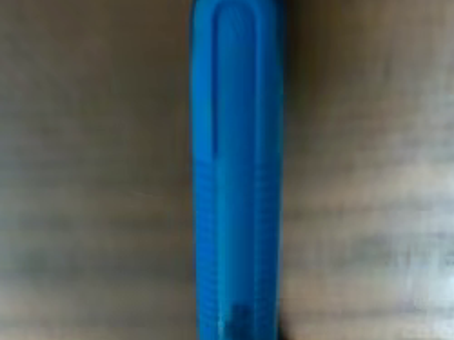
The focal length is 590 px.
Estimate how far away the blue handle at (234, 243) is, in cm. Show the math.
Real size ~ 1.0 cm
Edge pixels: (195, 243), (278, 243)
Size in the image = 278 - 195 = 83 px
Depth = focal length * real size / size in the image = 590 * 1.0 / 83 = 7.1 cm
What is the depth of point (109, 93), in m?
0.08
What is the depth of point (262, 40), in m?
0.06
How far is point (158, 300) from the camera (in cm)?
9.5
